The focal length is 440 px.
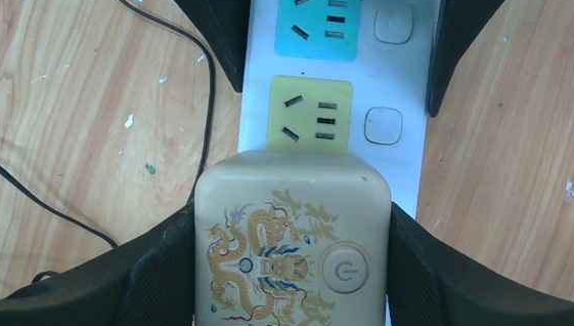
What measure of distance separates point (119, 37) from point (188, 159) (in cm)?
6.8

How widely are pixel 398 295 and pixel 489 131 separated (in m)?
0.125

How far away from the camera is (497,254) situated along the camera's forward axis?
21.4cm

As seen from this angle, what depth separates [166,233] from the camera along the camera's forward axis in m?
0.116

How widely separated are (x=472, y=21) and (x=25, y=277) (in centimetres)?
23.7

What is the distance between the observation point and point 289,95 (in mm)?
182

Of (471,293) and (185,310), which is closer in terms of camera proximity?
(471,293)

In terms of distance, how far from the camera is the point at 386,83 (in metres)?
0.180

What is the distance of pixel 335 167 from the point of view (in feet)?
0.405

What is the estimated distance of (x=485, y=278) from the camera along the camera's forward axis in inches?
3.36

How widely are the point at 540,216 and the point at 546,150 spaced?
0.033 metres

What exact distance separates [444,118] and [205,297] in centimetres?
14.3

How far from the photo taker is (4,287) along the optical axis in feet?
0.763

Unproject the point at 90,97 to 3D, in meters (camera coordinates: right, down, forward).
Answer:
(-0.096, -0.032, 0.220)

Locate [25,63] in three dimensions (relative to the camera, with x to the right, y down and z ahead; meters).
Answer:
(-0.128, -0.049, 0.220)

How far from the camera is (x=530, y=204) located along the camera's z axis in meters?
0.210

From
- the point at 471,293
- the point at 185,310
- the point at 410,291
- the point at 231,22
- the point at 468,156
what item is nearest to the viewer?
the point at 471,293

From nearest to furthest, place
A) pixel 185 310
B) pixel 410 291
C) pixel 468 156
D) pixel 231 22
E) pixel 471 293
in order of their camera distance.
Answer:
1. pixel 471 293
2. pixel 410 291
3. pixel 185 310
4. pixel 231 22
5. pixel 468 156

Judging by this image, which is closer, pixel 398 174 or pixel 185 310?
pixel 185 310

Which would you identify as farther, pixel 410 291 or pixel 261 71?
pixel 261 71

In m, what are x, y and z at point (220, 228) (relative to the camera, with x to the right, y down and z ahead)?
(-0.018, 0.018, 0.124)

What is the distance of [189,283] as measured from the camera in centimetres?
12.8
